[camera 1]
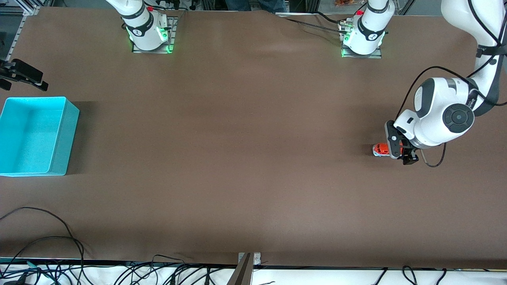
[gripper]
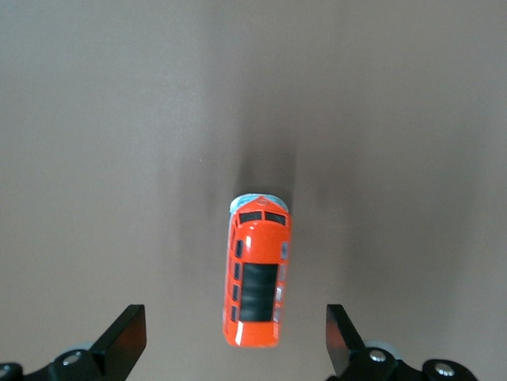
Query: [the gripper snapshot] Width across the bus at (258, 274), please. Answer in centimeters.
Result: around 4.7 centimeters
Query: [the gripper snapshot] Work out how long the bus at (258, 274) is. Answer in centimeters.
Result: around 12.3 centimeters
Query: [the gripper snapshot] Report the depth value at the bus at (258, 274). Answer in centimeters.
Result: around 23.2 centimeters
